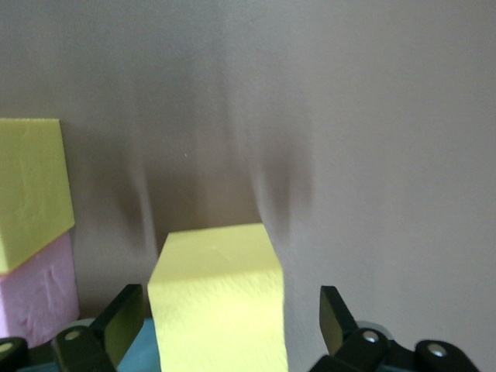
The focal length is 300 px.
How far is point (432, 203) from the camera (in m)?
0.202
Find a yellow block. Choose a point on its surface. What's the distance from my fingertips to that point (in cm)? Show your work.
Where the fingertips would meet: pixel (231, 302), depth ≈ 16.4 cm
Yellow block: pixel (218, 297), depth ≈ 12.7 cm
Ahead = object depth - fingertip depth = 12.7 - 16.4 = -3.7 cm
Right of the fingertips ≈ -0.3 cm
Down from the fingertips ≈ -1.6 cm
Total distance = √(ahead² + right² + down²) = √((-3.7)² + (-0.3)² + (-1.6)²) = 4.0 cm
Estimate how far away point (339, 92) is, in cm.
18.0
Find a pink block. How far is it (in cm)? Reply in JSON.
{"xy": [36, 283], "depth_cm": 15.0}
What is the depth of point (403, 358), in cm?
10.1
